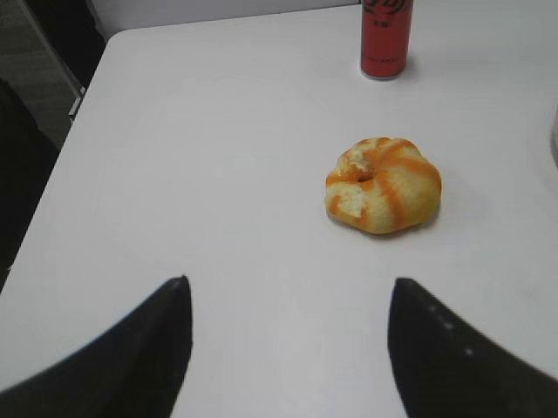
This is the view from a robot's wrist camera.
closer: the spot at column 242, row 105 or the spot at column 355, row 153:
spot at column 355, row 153
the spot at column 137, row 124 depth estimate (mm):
510
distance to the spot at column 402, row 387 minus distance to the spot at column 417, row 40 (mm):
-440
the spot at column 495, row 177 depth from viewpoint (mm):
400
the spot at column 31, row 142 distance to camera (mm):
561
